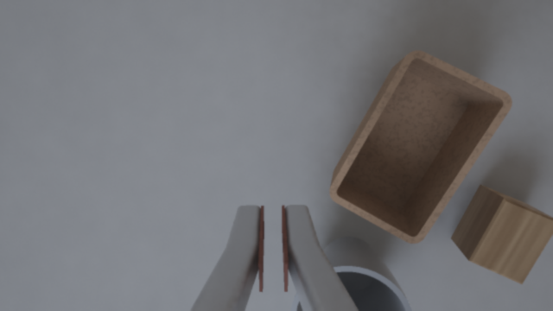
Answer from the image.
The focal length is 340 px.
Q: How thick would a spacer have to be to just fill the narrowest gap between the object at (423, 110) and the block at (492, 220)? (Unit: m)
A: 0.027 metres
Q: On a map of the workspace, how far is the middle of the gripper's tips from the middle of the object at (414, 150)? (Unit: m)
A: 0.063 metres
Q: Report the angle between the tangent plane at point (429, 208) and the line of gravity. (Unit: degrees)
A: 1 deg
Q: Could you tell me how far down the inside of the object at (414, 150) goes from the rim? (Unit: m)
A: 0.046 metres
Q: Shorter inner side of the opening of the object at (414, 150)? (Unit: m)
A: 0.045 metres
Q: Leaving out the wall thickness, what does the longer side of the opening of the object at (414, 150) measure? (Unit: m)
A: 0.076 metres
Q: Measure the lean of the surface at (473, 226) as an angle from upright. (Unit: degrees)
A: 0 deg
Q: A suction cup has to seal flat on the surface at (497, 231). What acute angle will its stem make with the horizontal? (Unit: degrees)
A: 90 deg
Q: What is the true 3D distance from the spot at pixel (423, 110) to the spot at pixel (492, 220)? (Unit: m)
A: 0.070 metres
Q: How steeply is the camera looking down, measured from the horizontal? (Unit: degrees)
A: 76 deg
